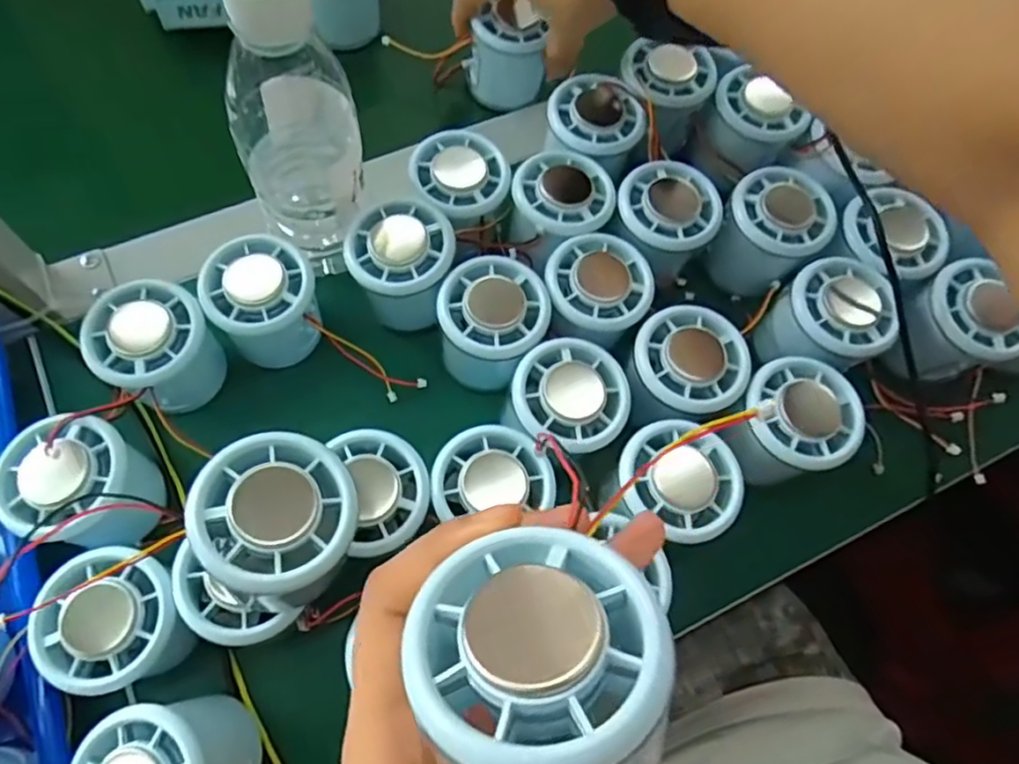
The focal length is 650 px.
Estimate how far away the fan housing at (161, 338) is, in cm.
33.7
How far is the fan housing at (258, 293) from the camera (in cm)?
35.2
